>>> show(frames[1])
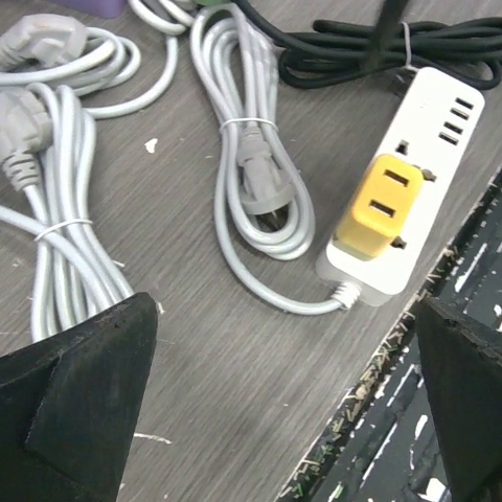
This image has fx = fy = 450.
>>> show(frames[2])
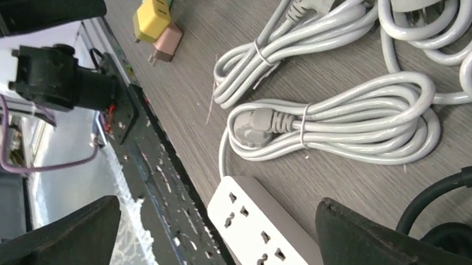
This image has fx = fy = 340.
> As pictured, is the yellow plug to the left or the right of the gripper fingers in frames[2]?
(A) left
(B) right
A
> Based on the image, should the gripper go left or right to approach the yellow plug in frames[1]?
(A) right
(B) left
A
